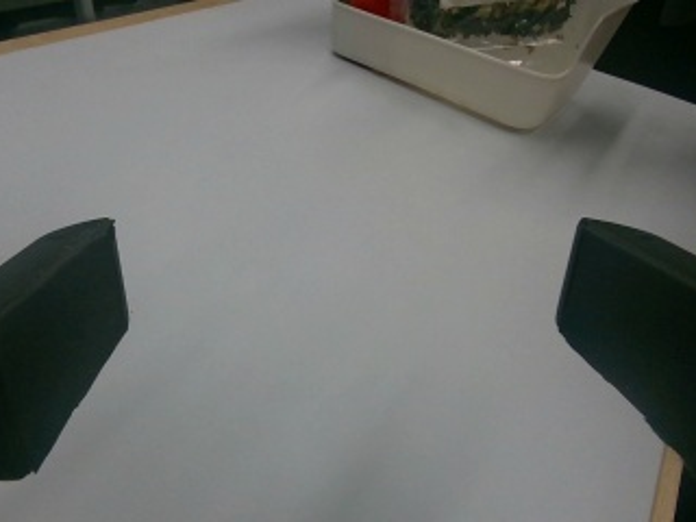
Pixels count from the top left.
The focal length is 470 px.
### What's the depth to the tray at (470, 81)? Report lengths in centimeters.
Approximately 39.1 centimeters

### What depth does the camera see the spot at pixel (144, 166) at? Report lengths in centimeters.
Approximately 28.7 centimeters

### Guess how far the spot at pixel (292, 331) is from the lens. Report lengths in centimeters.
Approximately 21.6 centimeters

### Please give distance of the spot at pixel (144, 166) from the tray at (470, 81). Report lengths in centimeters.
Approximately 26.4 centimeters

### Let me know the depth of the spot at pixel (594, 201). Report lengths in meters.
Approximately 0.344 meters

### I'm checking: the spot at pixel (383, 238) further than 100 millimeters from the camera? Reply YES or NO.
YES

